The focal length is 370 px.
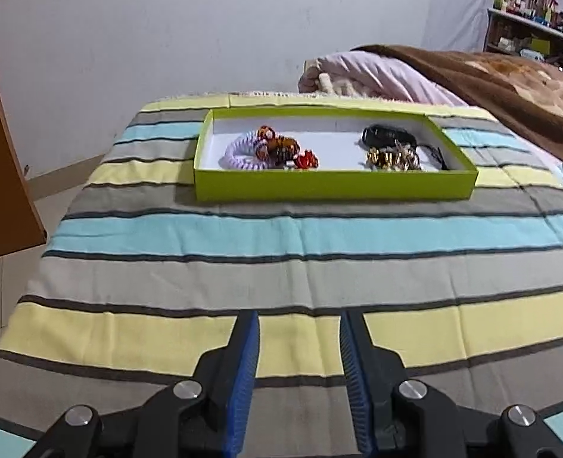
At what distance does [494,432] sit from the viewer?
0.064 metres

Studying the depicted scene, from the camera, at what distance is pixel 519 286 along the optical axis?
254 millimetres

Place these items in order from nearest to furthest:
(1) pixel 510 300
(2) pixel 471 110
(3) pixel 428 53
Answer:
(1) pixel 510 300, (2) pixel 471 110, (3) pixel 428 53

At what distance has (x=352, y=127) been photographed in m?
0.447

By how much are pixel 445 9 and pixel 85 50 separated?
1882mm

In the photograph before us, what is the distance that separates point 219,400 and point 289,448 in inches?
4.62

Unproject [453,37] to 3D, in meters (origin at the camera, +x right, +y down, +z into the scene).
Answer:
(1.044, -1.177, 1.849)

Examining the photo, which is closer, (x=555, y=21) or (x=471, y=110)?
(x=471, y=110)

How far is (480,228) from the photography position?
31.2cm

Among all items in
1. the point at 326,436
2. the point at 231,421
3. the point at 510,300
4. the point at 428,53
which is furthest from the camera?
the point at 428,53

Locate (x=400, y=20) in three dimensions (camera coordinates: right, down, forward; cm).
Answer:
(60.7, -107.9, 160.1)

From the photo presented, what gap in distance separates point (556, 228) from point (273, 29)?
4.424 feet

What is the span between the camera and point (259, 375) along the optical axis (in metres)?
0.201

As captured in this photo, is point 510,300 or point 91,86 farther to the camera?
point 91,86

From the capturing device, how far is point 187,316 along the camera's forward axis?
232 millimetres

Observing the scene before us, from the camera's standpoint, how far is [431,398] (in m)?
0.073

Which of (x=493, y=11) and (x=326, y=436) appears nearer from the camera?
(x=326, y=436)

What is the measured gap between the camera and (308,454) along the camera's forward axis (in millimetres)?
163

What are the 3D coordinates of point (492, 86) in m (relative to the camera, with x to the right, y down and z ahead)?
(0.488, -0.330, 0.700)

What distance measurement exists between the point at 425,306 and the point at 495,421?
0.603ft

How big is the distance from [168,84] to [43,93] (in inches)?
18.92

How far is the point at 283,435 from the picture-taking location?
172mm

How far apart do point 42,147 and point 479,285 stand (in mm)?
1411
